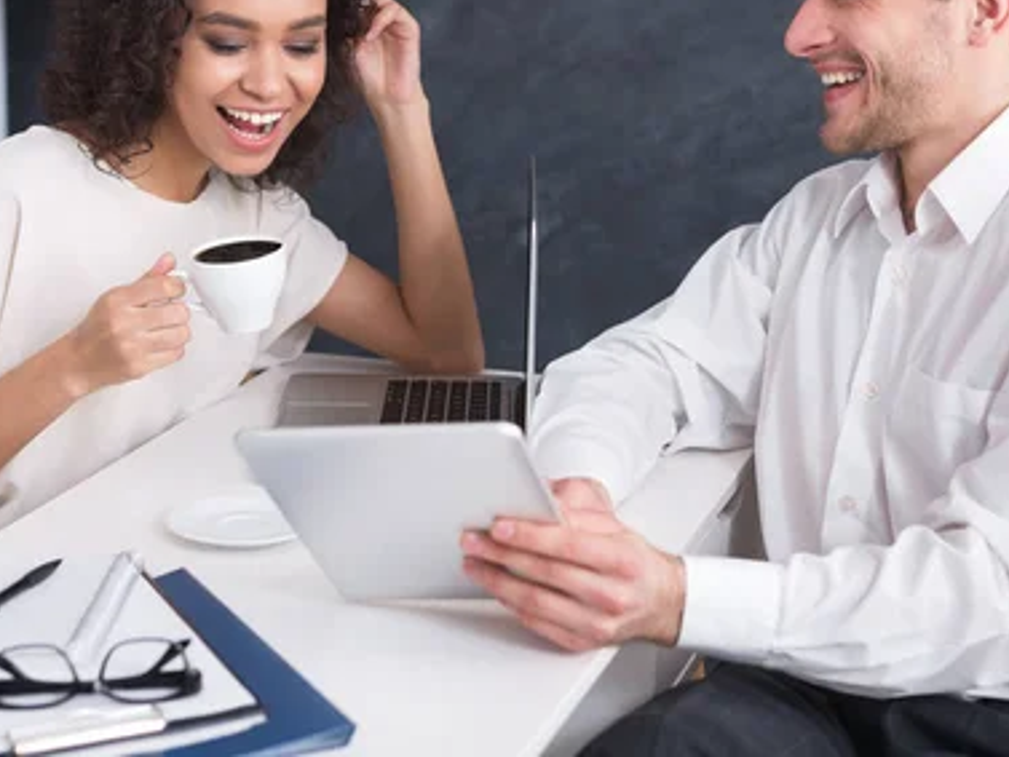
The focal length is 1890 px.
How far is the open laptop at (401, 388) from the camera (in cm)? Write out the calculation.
Opposite edges: (529, 166), (528, 421)
Actual span ≈ 27.4 cm
Apparent span = √((529 − 528)² + (421 − 166)²) = 255 px
Depth = focal length × actual span / apparent span = 1890 × 27.4 / 255 = 203.1 cm
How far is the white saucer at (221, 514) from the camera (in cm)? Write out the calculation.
Opposite edges: (162, 522), (284, 517)
Actual span ≈ 10.1 cm
Apparent span = √((284 − 162)² + (522 − 517)²) = 122 px
Depth = focal length × actual span / apparent span = 1890 × 10.1 / 122 = 156.5 cm
